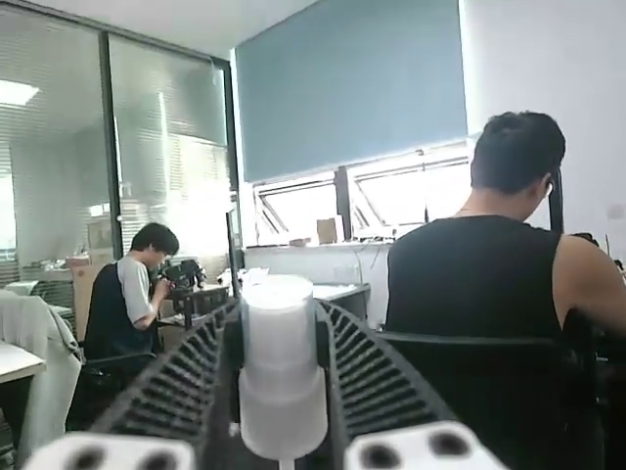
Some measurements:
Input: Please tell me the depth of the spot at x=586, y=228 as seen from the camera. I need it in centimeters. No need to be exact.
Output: 196 cm
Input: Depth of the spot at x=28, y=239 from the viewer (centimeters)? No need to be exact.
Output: 266 cm
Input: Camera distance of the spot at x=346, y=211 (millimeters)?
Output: 2930 mm
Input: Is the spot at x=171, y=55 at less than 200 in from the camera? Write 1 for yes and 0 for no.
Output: 1
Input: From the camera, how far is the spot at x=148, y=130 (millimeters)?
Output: 3182 mm
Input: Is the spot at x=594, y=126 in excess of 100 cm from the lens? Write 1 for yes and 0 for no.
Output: 1
